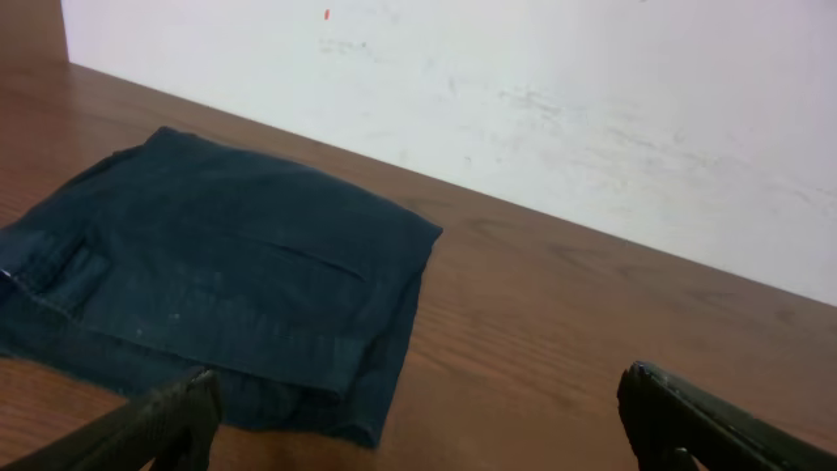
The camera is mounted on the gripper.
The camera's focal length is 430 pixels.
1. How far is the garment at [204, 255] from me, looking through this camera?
0.281 m
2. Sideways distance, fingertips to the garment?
left: 0.143 m
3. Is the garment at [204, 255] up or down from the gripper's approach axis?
down
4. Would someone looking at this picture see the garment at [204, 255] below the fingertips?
no
